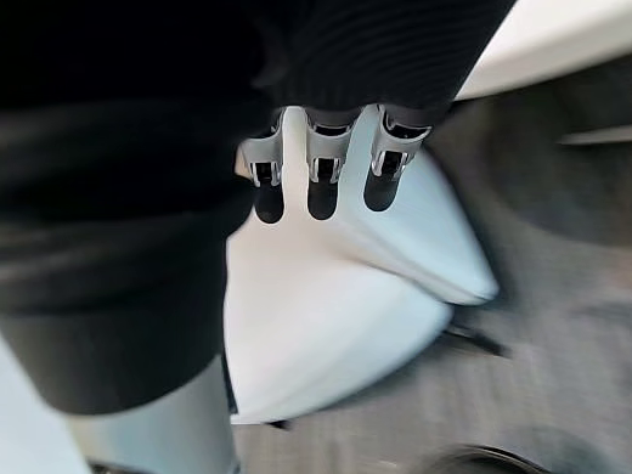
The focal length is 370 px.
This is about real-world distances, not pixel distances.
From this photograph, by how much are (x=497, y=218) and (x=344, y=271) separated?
43.5 cm

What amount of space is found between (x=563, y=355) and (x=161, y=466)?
0.663 m

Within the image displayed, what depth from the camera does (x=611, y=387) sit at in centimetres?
50.9

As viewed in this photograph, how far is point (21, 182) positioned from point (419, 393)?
0.804m

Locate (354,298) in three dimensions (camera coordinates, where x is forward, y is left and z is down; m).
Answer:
(0.481, -0.050, 0.081)

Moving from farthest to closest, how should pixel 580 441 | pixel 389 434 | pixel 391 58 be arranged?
pixel 389 434 → pixel 580 441 → pixel 391 58

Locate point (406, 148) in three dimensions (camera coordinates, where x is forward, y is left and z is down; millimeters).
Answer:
(130, -32, -31)

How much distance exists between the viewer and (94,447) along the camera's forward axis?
0.210ft

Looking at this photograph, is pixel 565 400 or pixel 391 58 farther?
pixel 565 400

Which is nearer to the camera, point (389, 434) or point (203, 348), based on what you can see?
point (203, 348)

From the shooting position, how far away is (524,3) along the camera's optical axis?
0.486ft

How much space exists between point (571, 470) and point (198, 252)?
26.12 inches

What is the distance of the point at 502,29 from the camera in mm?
152

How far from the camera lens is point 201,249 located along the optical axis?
6.0cm

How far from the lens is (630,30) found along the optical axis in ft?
0.403

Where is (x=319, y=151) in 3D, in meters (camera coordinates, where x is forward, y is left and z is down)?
(0.141, -0.001, -0.033)

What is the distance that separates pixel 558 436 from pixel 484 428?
114 millimetres

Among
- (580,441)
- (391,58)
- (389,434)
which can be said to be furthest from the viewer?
(389,434)

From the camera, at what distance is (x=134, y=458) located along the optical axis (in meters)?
0.065

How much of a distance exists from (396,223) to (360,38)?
0.429m

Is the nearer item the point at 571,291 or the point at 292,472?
the point at 571,291

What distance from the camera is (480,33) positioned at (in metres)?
0.063

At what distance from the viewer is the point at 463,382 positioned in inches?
26.70
